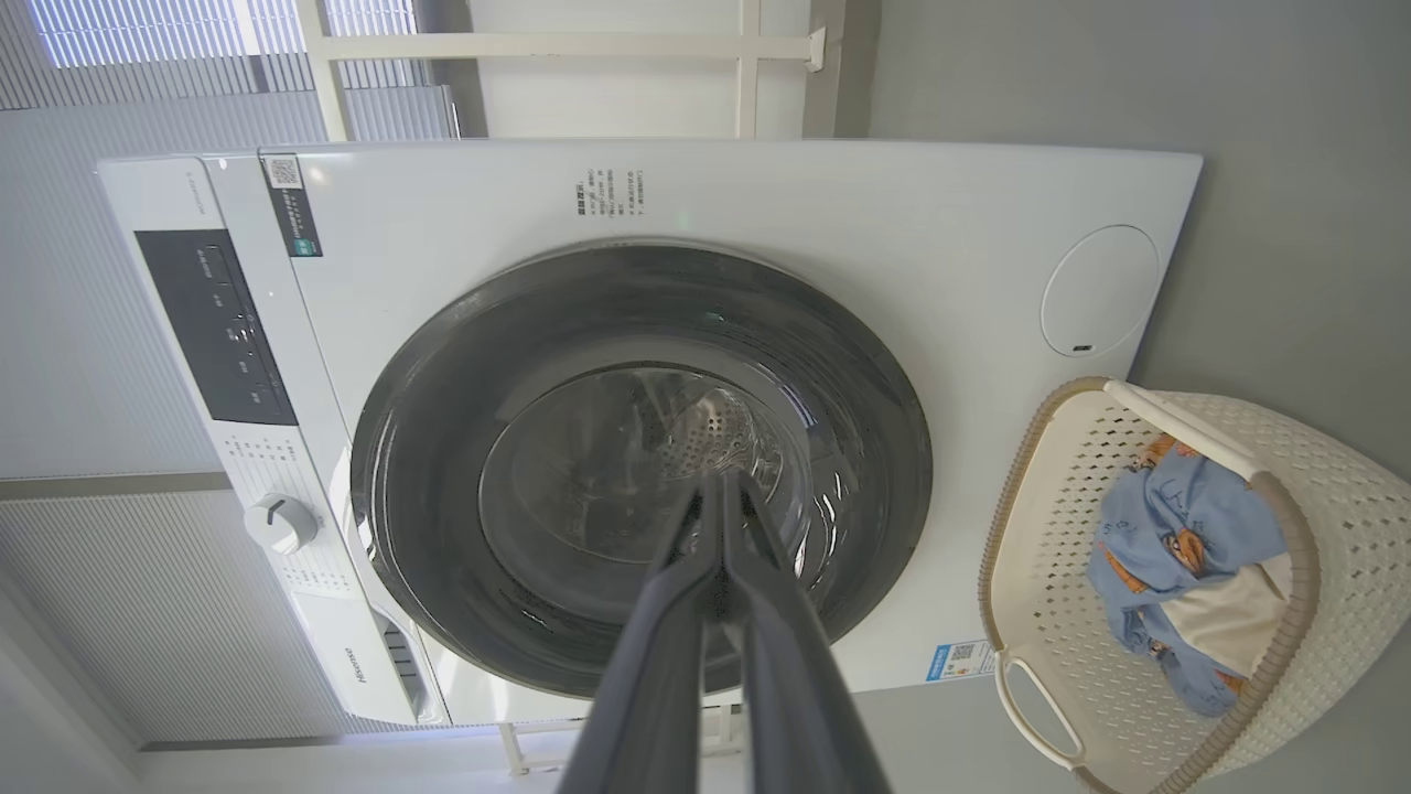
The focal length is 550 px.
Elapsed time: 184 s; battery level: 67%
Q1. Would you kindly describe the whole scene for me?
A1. The photo is turned on its side and shows a white front-loading washing machine with a large dark round door. A woven-look cream basket holding blue and cream fabric sits on the grey floor in front of it. Dark gripper fingers reach in toward the machine, and there are ribbed blinds and a pale railing behind it.

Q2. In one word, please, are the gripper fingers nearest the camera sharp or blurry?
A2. Blurry

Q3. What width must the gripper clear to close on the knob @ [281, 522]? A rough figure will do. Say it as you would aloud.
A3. Fifty-two millimetres

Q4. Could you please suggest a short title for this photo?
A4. Gripper Facing a Front-Loading Washer

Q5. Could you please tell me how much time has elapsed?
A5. The elapsed time is 184 s.

